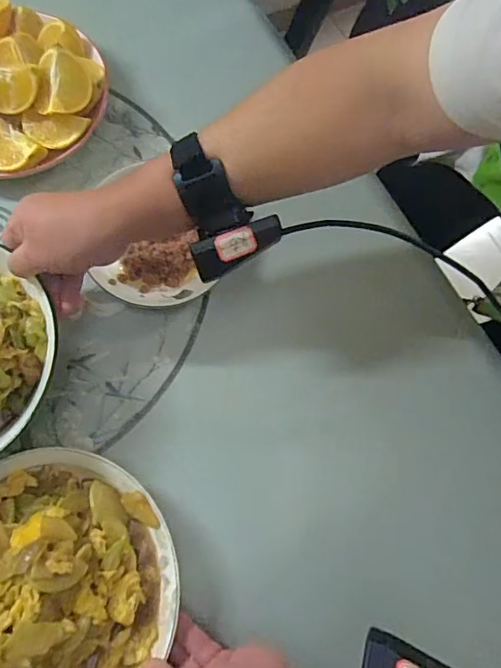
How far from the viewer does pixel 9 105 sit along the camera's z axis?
45.2cm

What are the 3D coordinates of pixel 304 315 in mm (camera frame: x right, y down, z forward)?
(50, -20, 517)

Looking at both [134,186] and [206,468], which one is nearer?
[134,186]

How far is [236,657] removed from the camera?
390 mm

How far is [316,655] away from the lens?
0.438 metres

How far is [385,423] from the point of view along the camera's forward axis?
0.502 meters

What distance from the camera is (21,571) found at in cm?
36.9

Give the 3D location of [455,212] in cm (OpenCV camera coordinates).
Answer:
(24.1, -14.9, 64.3)

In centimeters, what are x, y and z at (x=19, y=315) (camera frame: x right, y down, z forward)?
(-19.3, -1.6, 41.6)

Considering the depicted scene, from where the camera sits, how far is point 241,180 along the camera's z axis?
358 millimetres

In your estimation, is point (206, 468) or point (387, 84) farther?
point (206, 468)

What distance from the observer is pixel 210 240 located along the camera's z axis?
38.1cm

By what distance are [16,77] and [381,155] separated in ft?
1.098

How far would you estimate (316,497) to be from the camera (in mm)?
485

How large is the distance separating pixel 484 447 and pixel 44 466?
37.8cm

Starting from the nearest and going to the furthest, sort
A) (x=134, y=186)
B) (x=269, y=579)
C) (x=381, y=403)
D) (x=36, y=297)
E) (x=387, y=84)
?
(x=387, y=84) → (x=134, y=186) → (x=36, y=297) → (x=269, y=579) → (x=381, y=403)

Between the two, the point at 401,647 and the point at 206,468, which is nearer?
the point at 401,647

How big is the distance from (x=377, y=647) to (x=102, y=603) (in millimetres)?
187

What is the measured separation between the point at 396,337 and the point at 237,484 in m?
0.204

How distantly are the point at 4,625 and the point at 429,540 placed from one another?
337mm

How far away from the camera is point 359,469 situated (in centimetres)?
49.5

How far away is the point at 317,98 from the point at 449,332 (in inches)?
11.33

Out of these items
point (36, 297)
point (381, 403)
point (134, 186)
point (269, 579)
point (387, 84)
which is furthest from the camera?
point (381, 403)
